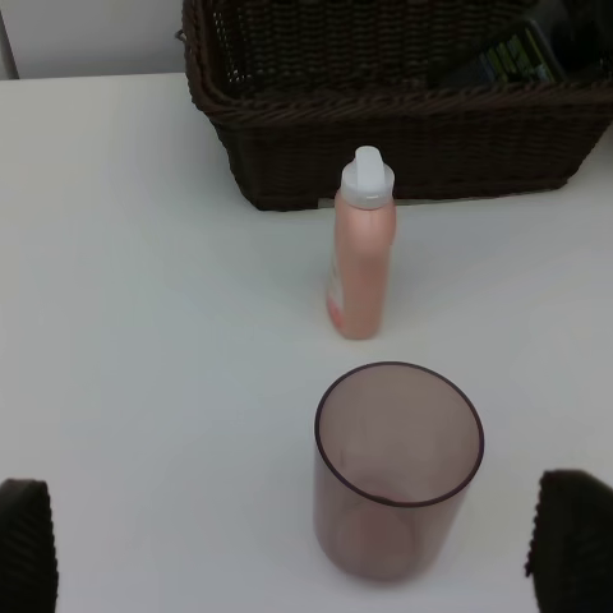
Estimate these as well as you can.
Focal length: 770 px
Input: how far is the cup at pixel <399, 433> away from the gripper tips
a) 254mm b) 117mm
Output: a
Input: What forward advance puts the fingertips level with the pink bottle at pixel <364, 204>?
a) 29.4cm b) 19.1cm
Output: a
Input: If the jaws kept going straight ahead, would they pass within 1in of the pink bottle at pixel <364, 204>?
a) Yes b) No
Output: b
